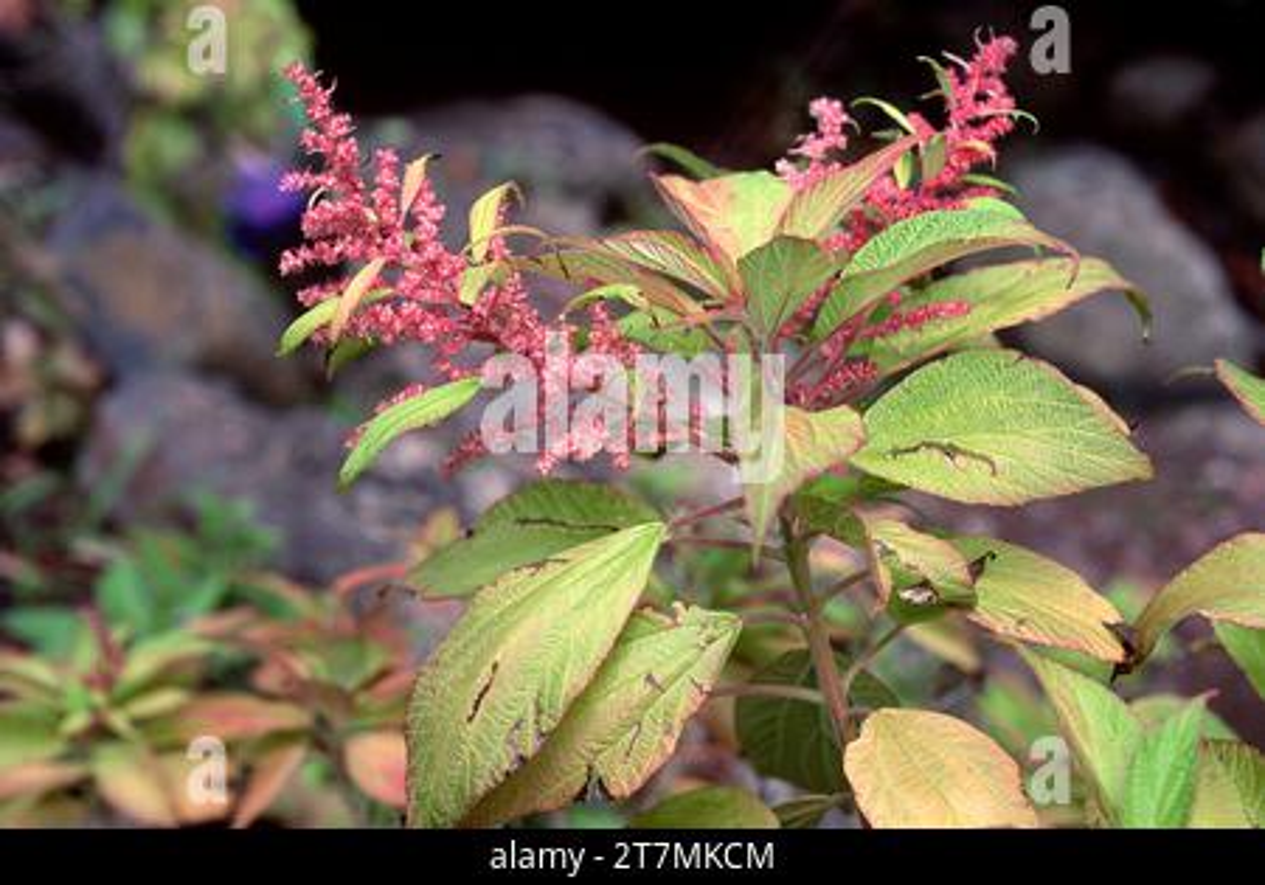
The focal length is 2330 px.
The Euclidean distance from the green stem located at (816,627) to the green leaf located at (518,670) measures 136 millimetres.
To fit around the pink flower cluster located at (420,271), the fingers should spread 81 millimetres.
The actual length of the green leaf located at (518,670) is close to 119 millimetres.
Judging by eye, the green stem located at (816,627) is 835 millimetres from the camera.
To fit around the green stem located at (816,627), the fingers should spread 7 millimetres.
The pink flower cluster located at (420,271) lies at roughly 758 millimetres from the camera.
